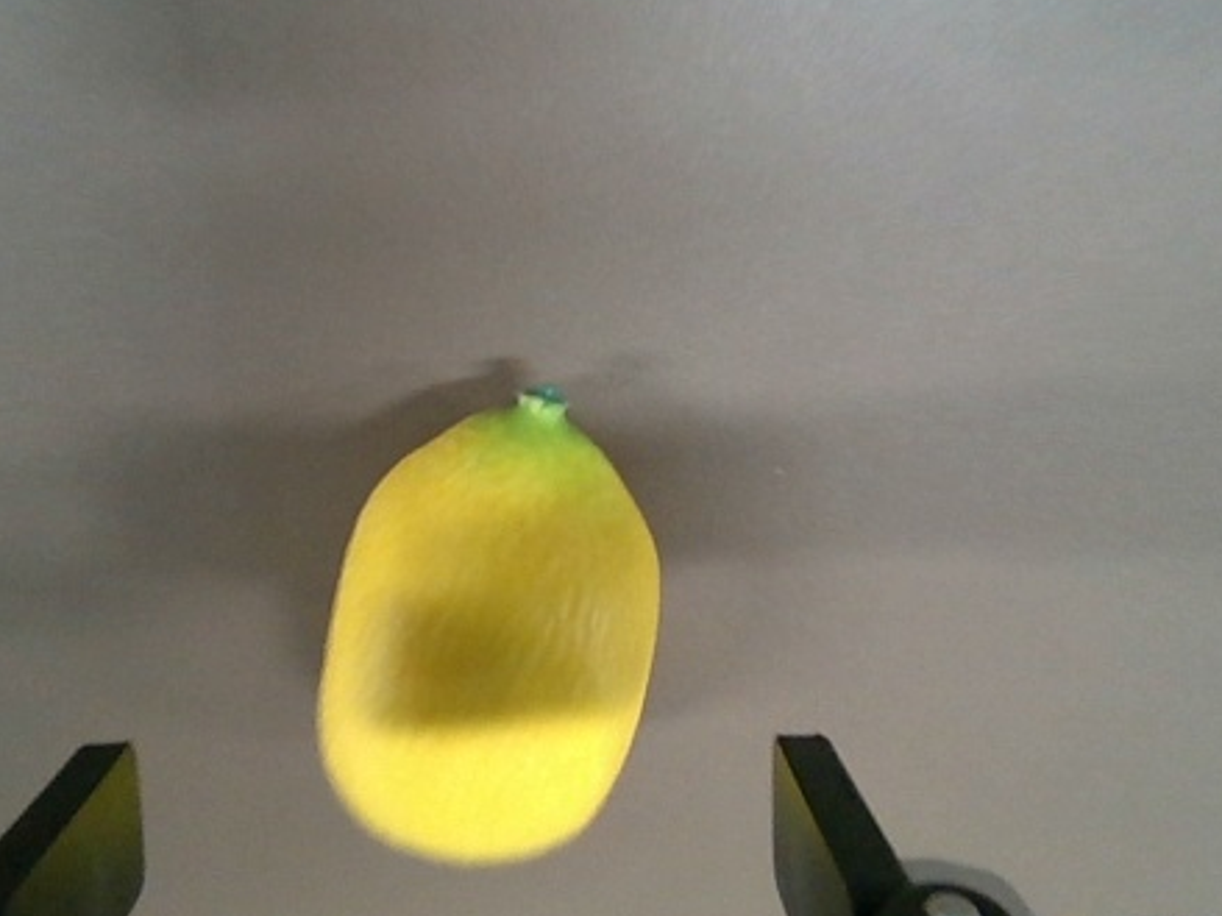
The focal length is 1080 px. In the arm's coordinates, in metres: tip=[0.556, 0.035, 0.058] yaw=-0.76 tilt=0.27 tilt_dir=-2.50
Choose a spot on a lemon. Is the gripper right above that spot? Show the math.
Lemon: pixel (496, 613)
Where the gripper would land: (469, 676)
Offset right in the image ≈ 0.004 m
Offset up in the image ≈ 0.010 m
Image right, in the arm's axes = (cos(yaw), sin(yaw)) = (cos(-0.76), sin(-0.76)) = (0.725, -0.689)
Image up, in the arm's axes = (-sin(yaw), cos(yaw)) = (0.689, 0.725)
Move = offset right × image right + offset up × image up = 0.004 × (0.725, -0.689) + 0.010 × (0.689, 0.725) = (0.010, 0.004) m
Goal = tip + move = (0.556, 0.035) + (0.010, 0.004) = (0.566, 0.039) m
Distance to move = √(0.010² + 0.004²) = 0.011 m
Lined up (within 0.02 m)? 0.011 < 0.02, so yes
